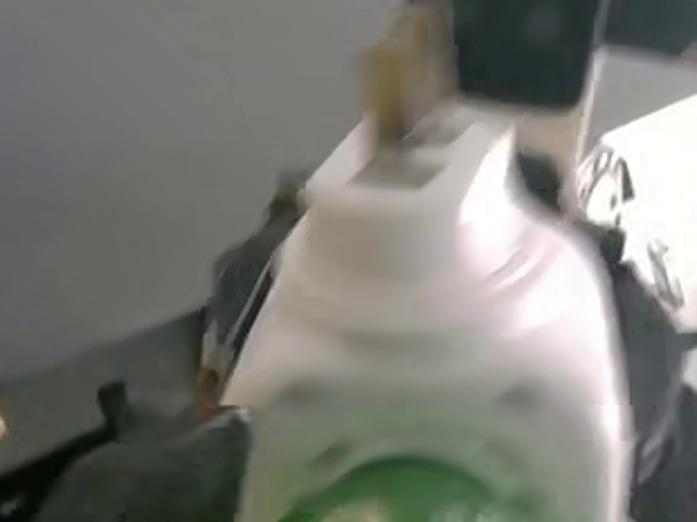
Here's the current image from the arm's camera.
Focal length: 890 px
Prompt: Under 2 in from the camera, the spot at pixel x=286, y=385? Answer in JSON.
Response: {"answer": false}

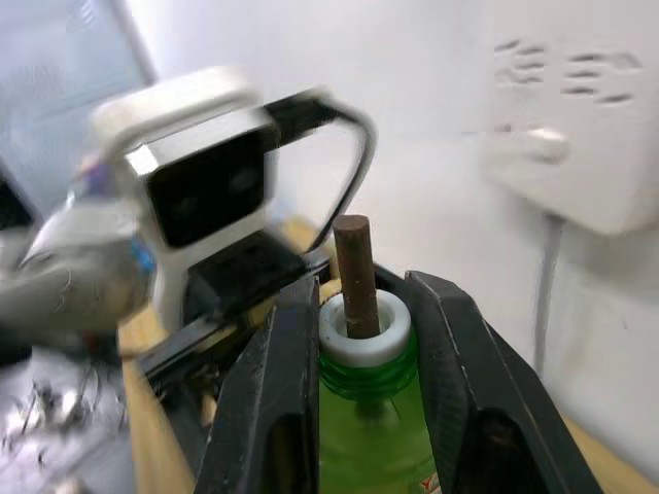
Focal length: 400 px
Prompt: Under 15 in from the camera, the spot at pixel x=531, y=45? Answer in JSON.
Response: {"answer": true}

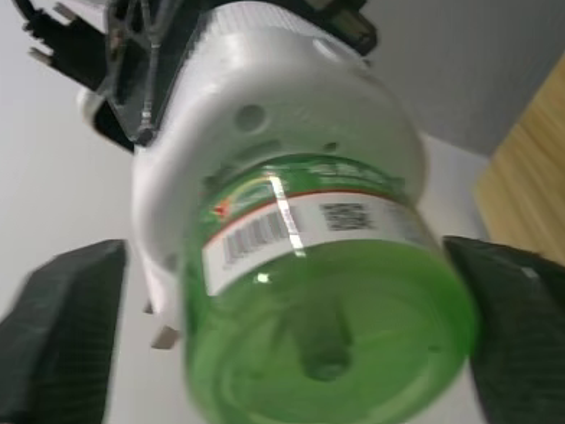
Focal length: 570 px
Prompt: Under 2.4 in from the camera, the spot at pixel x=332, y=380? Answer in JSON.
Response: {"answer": false}

